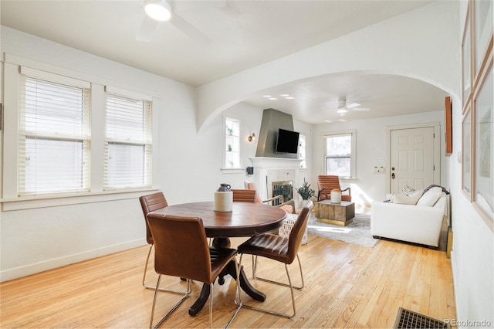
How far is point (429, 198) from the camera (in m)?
3.47
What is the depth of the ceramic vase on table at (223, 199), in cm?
218.2
